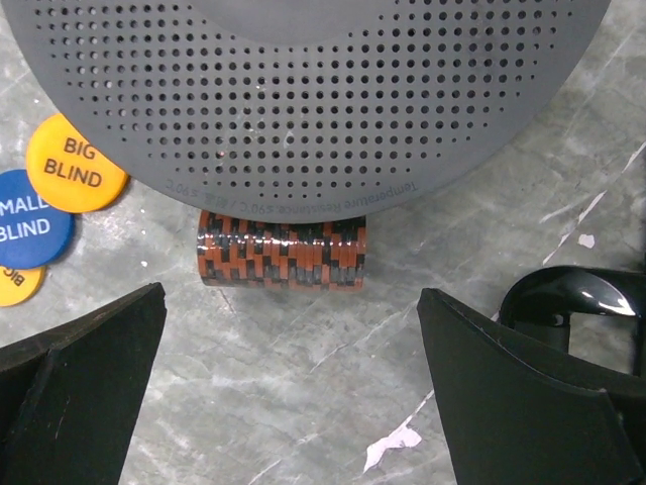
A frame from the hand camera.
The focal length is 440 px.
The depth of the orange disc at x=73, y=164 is 0.203 m.
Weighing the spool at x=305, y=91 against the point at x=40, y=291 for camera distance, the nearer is the spool at x=305, y=91.
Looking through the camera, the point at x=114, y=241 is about 0.213 m away.
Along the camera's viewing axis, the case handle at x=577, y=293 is 0.179 m out.
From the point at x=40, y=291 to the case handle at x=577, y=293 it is 0.250 m.
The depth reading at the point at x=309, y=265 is 0.171 m.
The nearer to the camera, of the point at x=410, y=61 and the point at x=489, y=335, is the point at x=489, y=335.
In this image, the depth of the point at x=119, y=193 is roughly 0.208 m.
